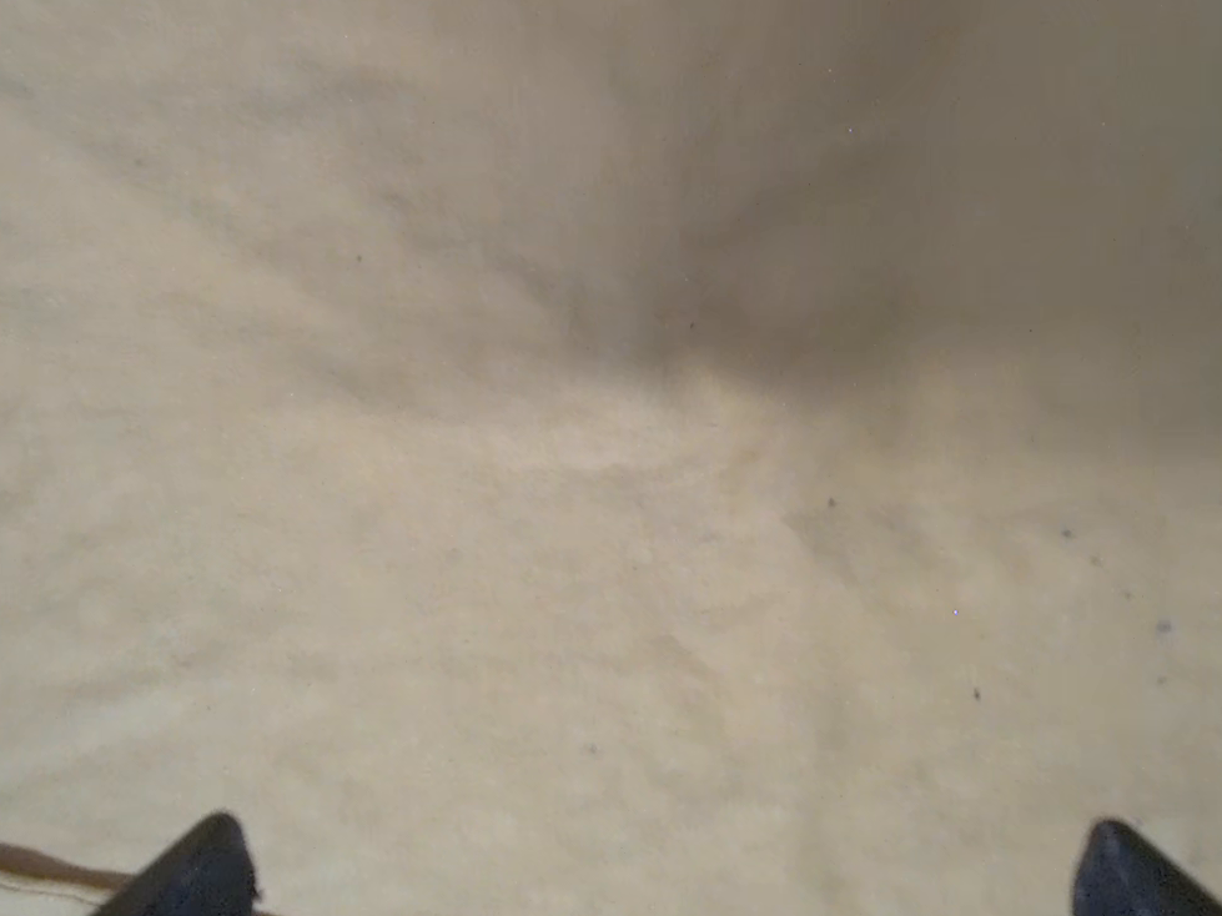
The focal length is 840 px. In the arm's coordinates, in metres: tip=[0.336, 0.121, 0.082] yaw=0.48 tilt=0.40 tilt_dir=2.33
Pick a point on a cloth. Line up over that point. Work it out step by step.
Cloth: at (674, 285)
Where the gripper would land: (732, 620)
Error right in the picture ~ -0.011 m
Error up in the picture ~ 0.061 m
Picture right, in the arm's axes = (cos(yaw), sin(yaw)) = (cos(0.48), sin(0.48)) = (0.887, 0.462)
Picture up, in the arm's axes = (-sin(yaw), cos(yaw)) = (-0.462, 0.887)
Move = error right * picture right + error up * picture up = -0.011 * (0.887, 0.462) + 0.061 * (-0.462, 0.887) = (-0.038, 0.049) m
Target = tip + move = (0.336, 0.121) + (-0.038, 0.049) = (0.298, 0.170) m
Length of the move = sqrt((-0.038)**2 + 0.049**2) = 0.062 m
Lined up already (within 0.02 m)? 0.062 >= 0.02, so no
